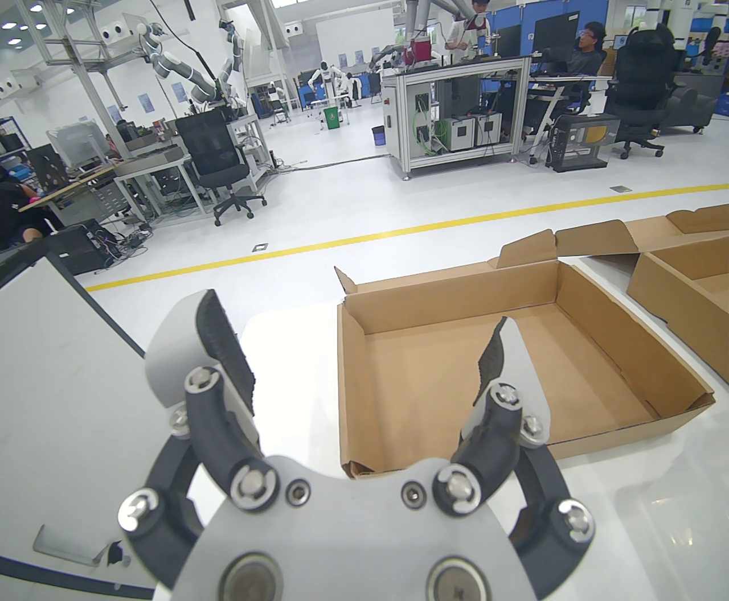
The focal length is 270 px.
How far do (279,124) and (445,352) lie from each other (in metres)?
7.126

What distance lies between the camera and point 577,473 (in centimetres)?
23.5

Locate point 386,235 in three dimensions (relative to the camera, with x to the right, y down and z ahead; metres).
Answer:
(0.240, -0.520, 2.081)

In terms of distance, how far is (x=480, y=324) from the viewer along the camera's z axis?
39.1 centimetres

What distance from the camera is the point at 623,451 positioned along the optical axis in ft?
0.779

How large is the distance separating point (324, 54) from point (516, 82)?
4770 millimetres

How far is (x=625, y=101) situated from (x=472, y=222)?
1.885m

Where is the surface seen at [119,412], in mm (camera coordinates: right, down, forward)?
(-425, 196, 466)

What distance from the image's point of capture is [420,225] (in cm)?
211.6

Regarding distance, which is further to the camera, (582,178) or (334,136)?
(334,136)

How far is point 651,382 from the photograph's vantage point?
258 mm

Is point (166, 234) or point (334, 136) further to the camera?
point (334, 136)

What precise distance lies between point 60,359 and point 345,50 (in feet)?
23.574

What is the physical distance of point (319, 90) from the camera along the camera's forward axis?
5960 mm

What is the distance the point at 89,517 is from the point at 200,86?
12.490ft

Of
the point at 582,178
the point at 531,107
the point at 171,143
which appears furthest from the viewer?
the point at 171,143

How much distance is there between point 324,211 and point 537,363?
100.91 inches

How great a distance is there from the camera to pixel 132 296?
2.063m

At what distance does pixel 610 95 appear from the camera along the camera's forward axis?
220.6 centimetres

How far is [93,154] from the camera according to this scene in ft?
10.354

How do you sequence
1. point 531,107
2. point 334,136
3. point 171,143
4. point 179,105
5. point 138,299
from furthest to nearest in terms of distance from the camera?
point 334,136, point 179,105, point 171,143, point 531,107, point 138,299

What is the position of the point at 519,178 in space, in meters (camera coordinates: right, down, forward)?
(1.509, -1.152, 2.441)

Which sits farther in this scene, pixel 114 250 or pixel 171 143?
pixel 171 143
